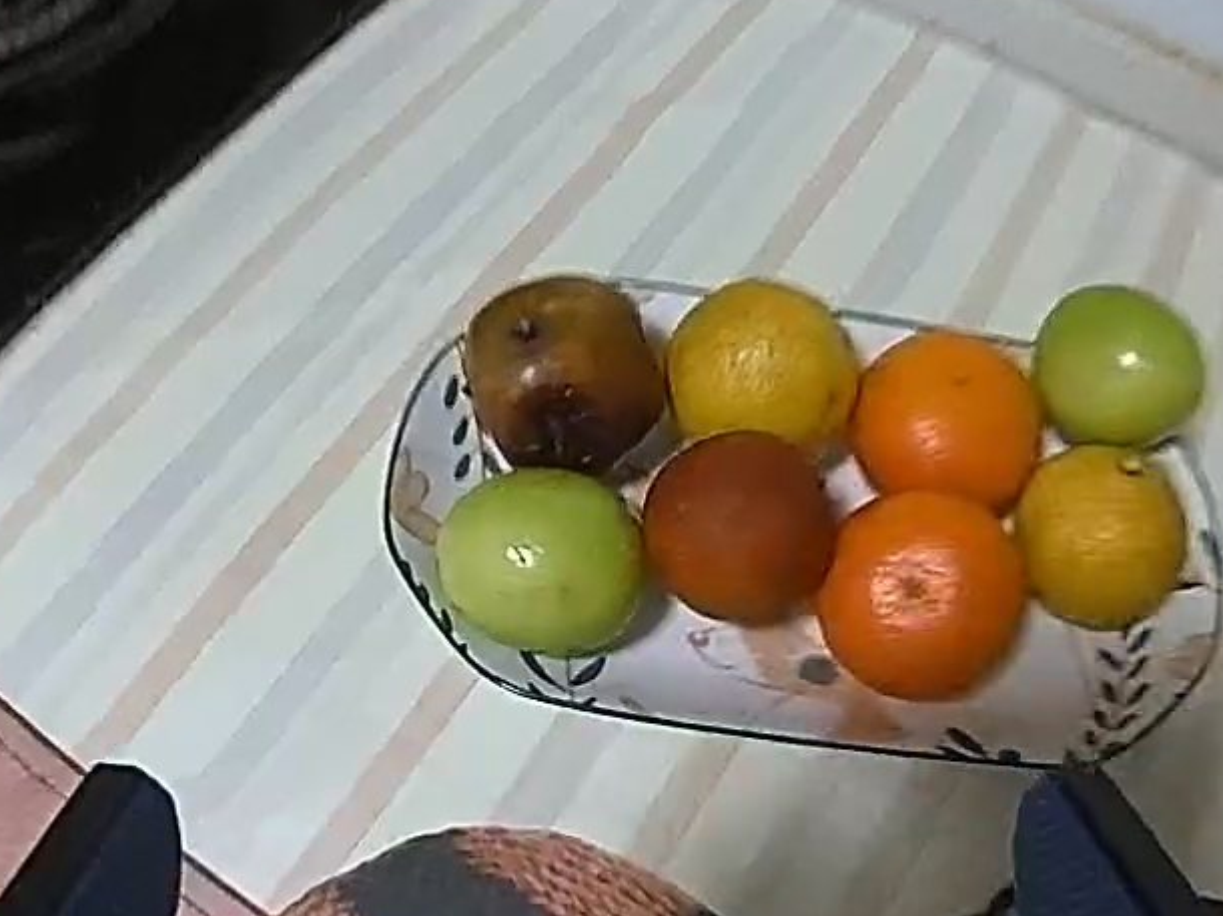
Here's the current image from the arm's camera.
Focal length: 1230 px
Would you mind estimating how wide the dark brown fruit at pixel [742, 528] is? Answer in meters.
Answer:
approx. 0.054 metres
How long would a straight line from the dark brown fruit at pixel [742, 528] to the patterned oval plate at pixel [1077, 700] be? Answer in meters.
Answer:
approx. 0.130 metres
